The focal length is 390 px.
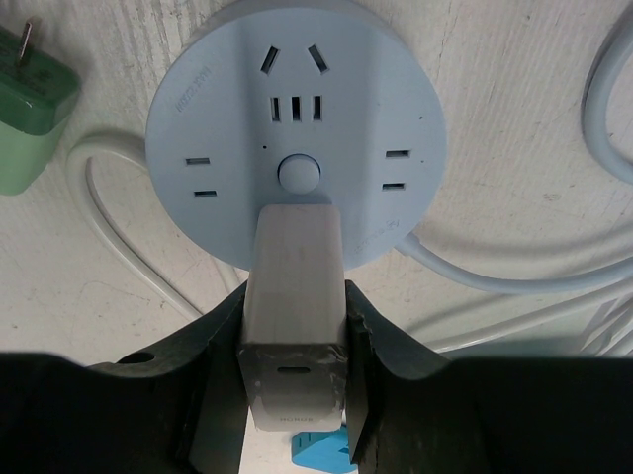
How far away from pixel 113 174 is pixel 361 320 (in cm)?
12.2

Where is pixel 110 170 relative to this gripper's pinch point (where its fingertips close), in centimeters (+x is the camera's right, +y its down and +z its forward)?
(-7.8, -4.6, 0.8)

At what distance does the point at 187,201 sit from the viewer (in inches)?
5.29

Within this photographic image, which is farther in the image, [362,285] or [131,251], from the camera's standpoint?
[362,285]

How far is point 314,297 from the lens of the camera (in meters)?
0.108

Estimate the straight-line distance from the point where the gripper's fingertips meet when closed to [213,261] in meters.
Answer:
0.064

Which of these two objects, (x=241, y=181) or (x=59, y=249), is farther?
(x=59, y=249)

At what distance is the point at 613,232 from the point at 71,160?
0.253 metres

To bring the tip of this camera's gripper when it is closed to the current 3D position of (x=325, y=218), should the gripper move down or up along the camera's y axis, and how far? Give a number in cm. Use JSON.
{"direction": "up", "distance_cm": 2.5}

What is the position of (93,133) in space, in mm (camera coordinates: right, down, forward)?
(-86, -42, 148)

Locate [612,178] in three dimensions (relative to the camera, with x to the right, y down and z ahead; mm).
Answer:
(134, -29, 173)

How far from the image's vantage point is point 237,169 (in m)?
0.127

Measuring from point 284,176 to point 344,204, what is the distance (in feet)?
0.080

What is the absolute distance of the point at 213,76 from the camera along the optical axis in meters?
0.108

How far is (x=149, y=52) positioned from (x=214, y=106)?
0.040m

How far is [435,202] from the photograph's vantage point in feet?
0.580

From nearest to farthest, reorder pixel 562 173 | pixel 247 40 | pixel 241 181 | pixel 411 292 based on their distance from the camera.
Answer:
pixel 247 40 < pixel 241 181 < pixel 562 173 < pixel 411 292

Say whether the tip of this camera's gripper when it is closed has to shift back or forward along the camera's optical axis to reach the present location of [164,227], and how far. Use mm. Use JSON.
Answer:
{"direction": "forward", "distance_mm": 29}

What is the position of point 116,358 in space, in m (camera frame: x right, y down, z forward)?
(-0.127, 0.074, 0.243)

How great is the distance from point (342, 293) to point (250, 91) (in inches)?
2.52

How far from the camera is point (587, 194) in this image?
17.8cm

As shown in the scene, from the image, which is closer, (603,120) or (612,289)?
(603,120)

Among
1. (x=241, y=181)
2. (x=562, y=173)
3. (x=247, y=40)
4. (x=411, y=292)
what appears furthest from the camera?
(x=411, y=292)

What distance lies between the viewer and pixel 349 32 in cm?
10.2

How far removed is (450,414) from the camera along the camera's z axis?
1.63 inches

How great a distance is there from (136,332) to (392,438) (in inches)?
7.97

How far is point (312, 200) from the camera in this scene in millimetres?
136
